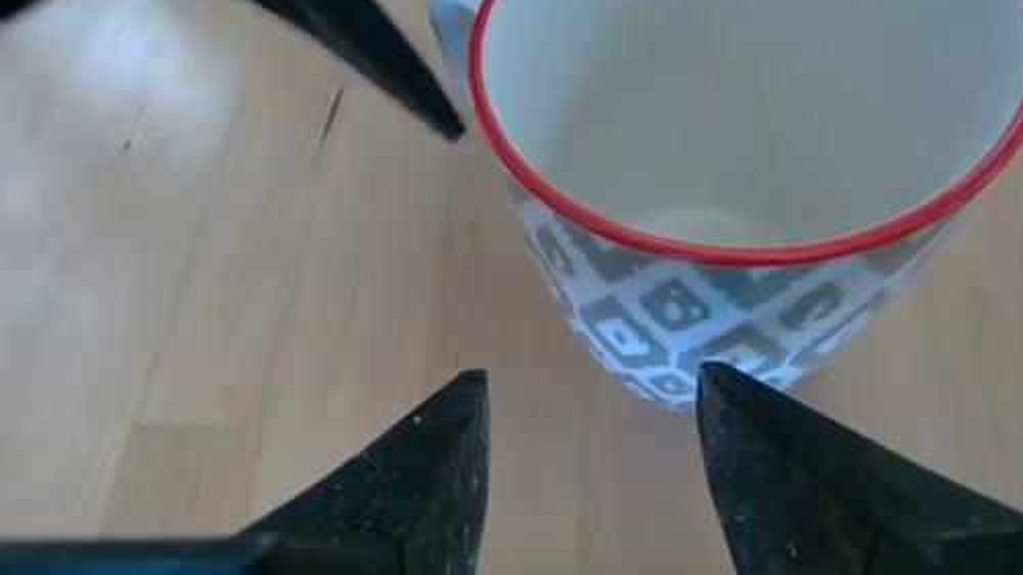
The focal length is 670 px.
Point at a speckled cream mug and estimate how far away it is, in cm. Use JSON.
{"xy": [758, 89], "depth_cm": 14.9}
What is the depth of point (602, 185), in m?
0.160
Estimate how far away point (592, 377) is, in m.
0.191
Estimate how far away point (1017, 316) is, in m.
0.178
